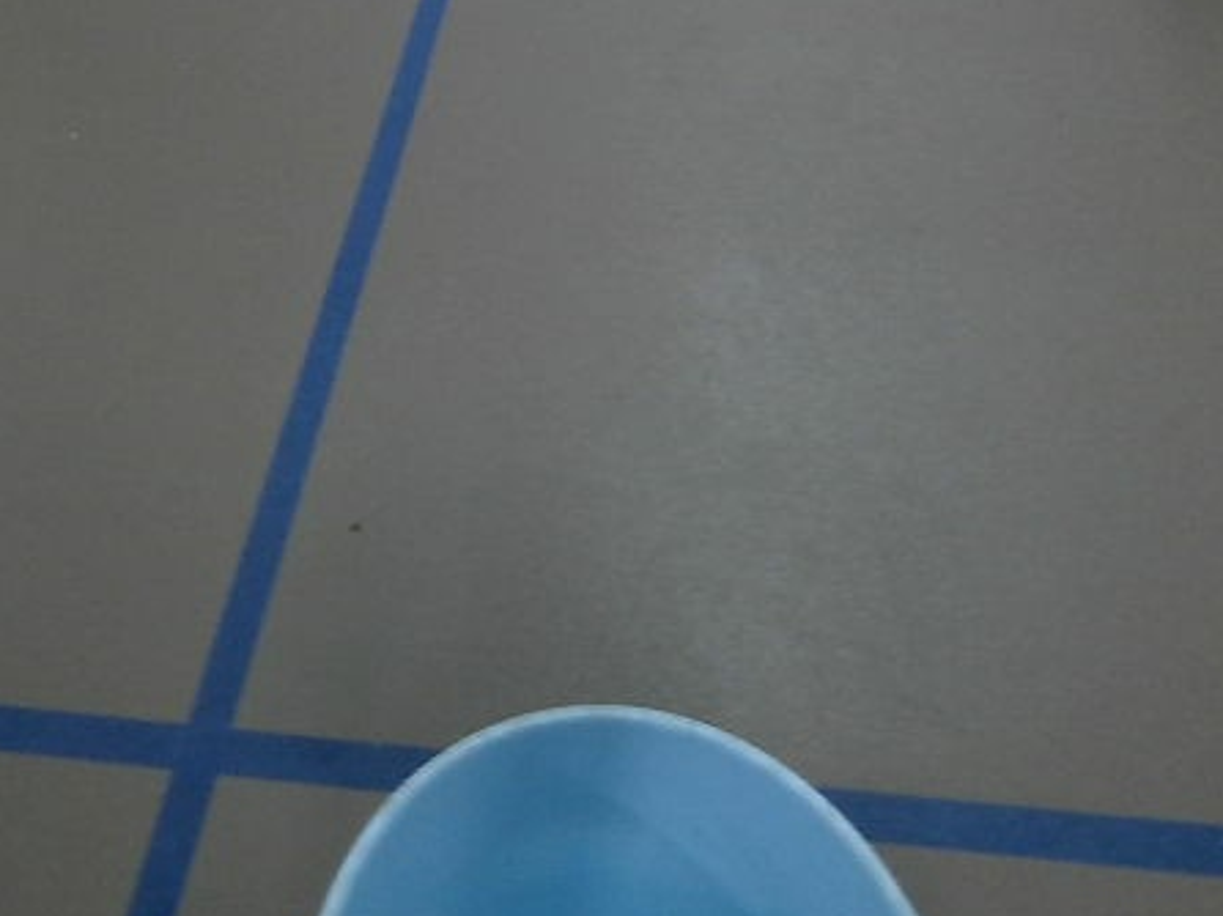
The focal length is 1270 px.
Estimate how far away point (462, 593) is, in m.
0.287
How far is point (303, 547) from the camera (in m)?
0.297
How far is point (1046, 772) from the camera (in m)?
0.253
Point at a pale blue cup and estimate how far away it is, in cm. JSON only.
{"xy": [596, 873], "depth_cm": 17.3}
